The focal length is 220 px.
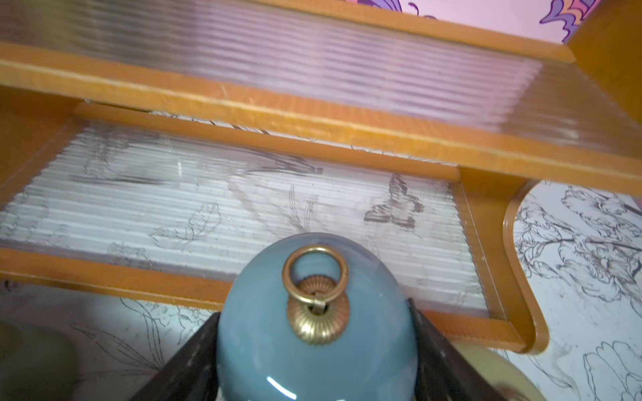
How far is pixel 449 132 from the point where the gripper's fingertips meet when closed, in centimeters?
9.6

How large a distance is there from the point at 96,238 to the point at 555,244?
50.0 cm

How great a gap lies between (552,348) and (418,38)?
0.916 ft

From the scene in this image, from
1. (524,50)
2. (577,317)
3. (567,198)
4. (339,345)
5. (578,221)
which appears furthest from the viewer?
(567,198)

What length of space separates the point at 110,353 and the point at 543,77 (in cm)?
35.9

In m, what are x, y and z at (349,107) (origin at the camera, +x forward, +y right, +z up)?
(0.098, 0.015, 0.036)

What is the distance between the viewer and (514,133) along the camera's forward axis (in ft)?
0.366

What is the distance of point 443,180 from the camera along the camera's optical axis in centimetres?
30.3

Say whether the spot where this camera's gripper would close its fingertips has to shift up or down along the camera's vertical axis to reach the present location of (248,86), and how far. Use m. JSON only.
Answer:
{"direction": "up", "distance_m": 0.096}

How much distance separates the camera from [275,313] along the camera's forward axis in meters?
0.082

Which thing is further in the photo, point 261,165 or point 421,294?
point 261,165

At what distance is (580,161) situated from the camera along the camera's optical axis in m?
0.096

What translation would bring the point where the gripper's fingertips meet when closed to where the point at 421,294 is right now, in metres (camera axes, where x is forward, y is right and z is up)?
(0.122, 0.102, -0.037)

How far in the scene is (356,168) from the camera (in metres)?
0.299

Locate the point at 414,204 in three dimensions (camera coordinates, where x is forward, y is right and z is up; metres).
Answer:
(0.277, 0.122, -0.008)

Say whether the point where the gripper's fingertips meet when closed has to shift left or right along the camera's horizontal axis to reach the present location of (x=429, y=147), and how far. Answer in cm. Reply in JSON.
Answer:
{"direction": "right", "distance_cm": 4.6}

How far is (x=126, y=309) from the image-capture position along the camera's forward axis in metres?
0.182

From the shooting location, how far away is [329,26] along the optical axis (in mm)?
160

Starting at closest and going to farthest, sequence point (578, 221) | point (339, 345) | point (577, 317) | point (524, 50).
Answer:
1. point (339, 345)
2. point (524, 50)
3. point (577, 317)
4. point (578, 221)

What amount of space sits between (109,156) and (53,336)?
0.580 feet

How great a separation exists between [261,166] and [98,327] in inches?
7.74

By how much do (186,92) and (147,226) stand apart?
0.186 m

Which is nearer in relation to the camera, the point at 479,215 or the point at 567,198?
the point at 479,215

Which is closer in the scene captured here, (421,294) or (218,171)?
(421,294)

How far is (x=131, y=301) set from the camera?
0.185m

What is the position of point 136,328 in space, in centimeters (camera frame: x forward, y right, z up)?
(17.6, -14.0, -9.6)

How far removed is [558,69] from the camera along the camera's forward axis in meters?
0.167
